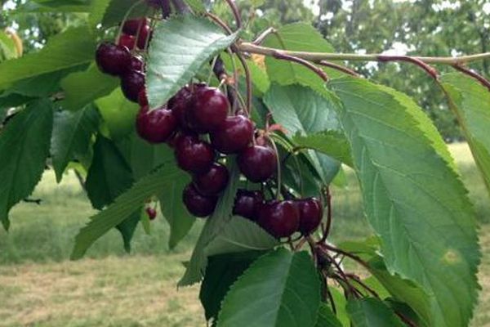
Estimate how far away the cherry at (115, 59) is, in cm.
65.5
